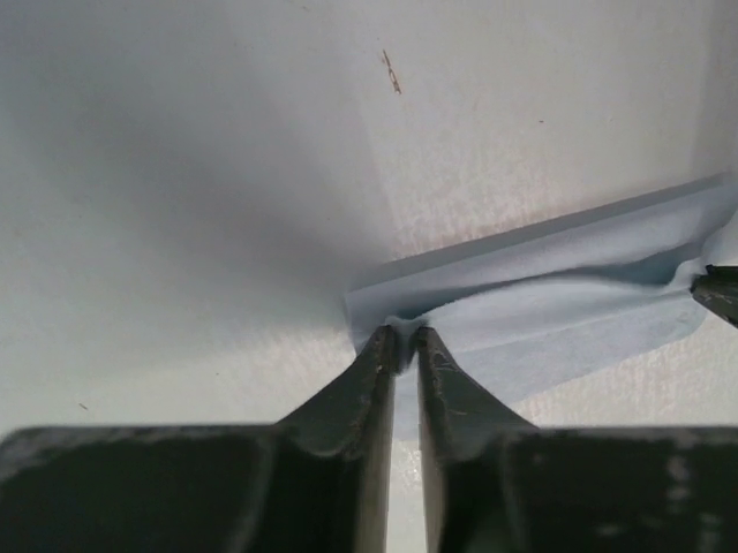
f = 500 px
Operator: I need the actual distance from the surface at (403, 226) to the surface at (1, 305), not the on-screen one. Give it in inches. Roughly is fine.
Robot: Around 4 inches
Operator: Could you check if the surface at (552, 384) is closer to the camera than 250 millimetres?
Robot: Yes
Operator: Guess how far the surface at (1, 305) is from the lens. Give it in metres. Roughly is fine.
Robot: Around 0.13 metres
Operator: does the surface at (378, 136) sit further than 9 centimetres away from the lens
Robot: Yes
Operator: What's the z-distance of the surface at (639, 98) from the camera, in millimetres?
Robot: Around 140 millimetres
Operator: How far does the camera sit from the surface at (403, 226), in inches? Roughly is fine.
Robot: Around 6 inches
